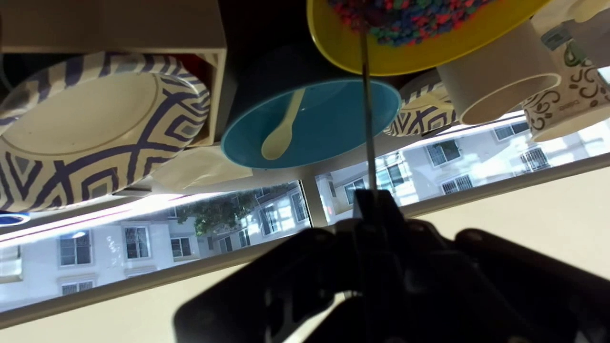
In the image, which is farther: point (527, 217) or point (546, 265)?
point (527, 217)

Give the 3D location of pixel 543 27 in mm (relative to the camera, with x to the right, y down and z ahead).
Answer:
(255, -157, 378)

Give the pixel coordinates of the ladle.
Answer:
(367, 110)

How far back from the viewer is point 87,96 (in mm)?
241

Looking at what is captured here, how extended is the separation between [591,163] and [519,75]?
3.527 ft

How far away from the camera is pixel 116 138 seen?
284 mm

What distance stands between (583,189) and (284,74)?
1152 mm

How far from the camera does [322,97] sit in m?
0.397

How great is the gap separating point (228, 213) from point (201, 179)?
659 mm

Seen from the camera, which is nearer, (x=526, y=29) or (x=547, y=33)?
(x=526, y=29)

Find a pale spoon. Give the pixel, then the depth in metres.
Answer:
(281, 138), 0.383 metres

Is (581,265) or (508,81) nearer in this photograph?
(508,81)

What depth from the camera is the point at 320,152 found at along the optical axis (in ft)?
1.362

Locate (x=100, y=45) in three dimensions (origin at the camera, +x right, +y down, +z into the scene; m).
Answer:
(-0.107, -0.066, 0.181)

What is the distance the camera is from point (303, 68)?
0.881 feet

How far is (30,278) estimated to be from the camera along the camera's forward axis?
3.633 ft

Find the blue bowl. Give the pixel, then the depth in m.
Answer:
(328, 128), 0.409 m

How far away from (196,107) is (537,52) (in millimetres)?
259

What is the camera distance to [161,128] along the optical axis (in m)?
0.288

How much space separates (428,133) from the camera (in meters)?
0.630
